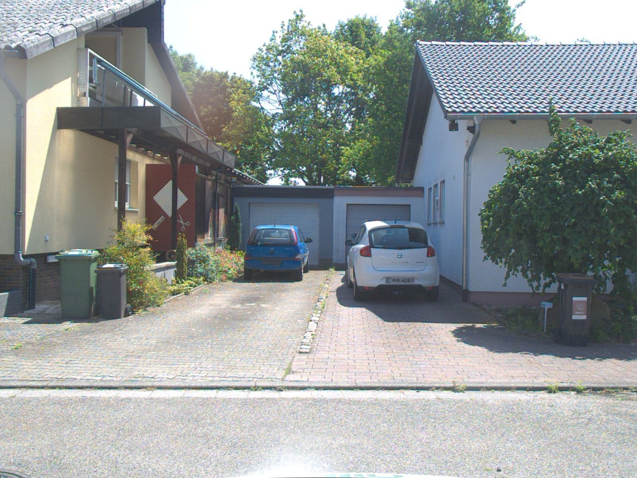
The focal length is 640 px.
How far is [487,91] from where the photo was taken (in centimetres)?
1346

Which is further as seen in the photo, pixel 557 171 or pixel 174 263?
pixel 174 263

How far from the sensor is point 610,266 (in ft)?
34.9

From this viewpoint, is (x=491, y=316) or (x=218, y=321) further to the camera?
(x=491, y=316)

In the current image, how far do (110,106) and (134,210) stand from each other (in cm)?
296

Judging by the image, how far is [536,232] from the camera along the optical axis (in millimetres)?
9484

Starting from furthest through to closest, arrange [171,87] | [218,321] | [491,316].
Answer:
[171,87] > [491,316] > [218,321]

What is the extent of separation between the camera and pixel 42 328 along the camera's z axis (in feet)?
31.2

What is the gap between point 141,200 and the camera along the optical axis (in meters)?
17.0

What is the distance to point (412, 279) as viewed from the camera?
41.5ft

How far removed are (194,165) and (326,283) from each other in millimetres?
4732

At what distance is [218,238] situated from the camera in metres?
20.0

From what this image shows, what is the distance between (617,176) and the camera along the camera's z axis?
8.95m

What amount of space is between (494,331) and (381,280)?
328 cm

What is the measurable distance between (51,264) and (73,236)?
82cm

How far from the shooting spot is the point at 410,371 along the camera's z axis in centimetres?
706

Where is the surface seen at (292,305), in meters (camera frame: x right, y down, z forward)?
(-0.52, 1.26, 12.67)

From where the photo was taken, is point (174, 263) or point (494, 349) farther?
point (174, 263)

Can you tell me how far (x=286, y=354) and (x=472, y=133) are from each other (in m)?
6.88

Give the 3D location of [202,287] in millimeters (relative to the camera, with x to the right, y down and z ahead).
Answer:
(-2806, 1109, 15529)

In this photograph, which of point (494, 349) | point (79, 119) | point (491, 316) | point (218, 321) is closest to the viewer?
point (494, 349)

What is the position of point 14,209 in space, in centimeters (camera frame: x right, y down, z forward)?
(-515, -47, 1089)

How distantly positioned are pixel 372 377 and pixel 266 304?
6.20m
